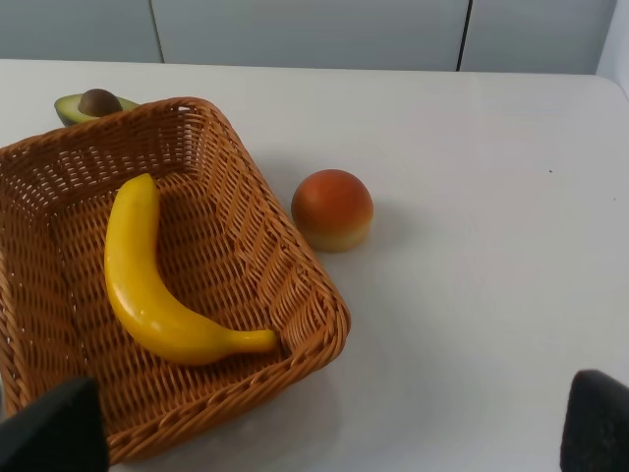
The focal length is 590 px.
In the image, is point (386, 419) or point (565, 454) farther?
point (386, 419)

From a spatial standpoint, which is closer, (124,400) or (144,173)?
(124,400)

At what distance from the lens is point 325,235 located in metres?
0.491

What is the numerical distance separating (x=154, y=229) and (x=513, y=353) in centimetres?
28.6

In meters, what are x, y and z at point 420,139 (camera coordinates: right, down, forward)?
(0.110, -0.104, 0.612)

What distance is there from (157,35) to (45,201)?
0.416 metres

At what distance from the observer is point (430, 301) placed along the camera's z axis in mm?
470

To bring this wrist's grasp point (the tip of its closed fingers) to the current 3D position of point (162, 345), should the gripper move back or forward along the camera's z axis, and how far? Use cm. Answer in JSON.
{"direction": "forward", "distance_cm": 27.3}

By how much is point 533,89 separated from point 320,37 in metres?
0.296

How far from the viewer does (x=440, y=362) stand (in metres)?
0.433

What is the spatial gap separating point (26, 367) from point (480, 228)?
36.9cm

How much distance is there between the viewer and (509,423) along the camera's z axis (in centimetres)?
40.1

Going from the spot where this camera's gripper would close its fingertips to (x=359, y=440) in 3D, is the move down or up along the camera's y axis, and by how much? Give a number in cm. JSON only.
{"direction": "down", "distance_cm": 10.2}

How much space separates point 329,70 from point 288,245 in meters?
0.352

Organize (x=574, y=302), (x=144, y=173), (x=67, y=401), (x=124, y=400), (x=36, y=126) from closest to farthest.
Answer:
(x=67, y=401) → (x=124, y=400) → (x=574, y=302) → (x=144, y=173) → (x=36, y=126)

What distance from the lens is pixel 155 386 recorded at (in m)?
0.407

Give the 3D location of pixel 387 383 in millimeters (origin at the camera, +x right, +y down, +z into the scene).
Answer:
(53, 102, 421)

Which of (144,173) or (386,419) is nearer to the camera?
(386,419)

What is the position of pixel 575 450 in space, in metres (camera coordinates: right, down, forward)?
(0.050, 0.040, 0.114)

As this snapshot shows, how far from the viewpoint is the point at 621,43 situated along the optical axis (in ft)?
2.351

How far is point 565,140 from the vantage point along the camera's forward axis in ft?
1.988

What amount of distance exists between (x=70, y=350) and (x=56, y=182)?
0.172 m

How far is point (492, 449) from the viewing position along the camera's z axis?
389 mm

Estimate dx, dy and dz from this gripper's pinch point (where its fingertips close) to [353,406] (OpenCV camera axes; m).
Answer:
(0.023, 0.084, 0.290)

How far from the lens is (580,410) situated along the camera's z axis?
11.2 centimetres

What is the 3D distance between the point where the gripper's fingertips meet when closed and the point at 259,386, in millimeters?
231

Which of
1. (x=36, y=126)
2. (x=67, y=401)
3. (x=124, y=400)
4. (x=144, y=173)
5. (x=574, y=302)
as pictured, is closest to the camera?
(x=67, y=401)
